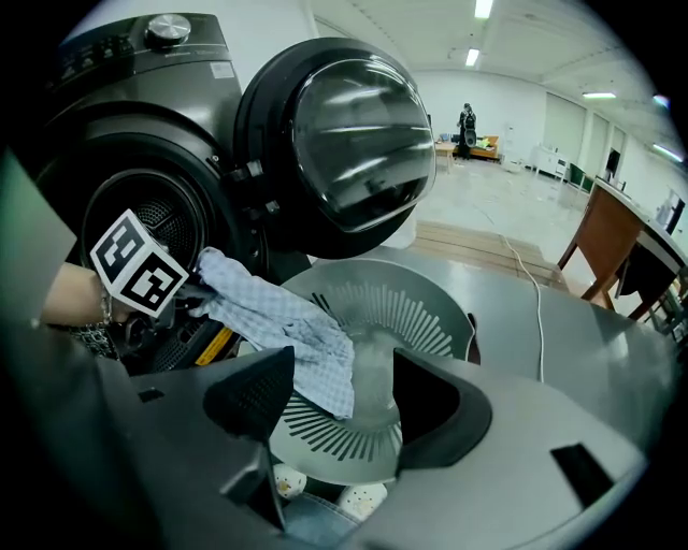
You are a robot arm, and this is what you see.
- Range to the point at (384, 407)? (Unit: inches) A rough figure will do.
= 13
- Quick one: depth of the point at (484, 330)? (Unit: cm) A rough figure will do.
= 39
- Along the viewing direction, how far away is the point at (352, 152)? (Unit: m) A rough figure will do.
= 0.22
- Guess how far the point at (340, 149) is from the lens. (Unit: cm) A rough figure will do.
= 21
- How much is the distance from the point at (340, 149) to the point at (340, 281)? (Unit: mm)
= 246
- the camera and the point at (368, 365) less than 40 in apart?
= yep
